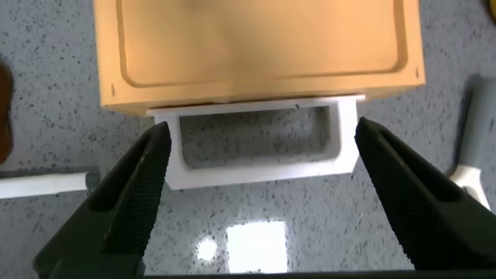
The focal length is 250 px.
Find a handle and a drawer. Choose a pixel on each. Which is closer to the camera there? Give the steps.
Handle: pixel (260, 167), depth ≈ 17.9 cm
Drawer: pixel (260, 46), depth ≈ 14.7 cm
Compare the depths: 14.7 < 17.9
Closer to the camera: drawer
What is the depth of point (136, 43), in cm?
14.1
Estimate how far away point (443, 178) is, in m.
0.08
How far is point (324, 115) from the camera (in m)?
0.23
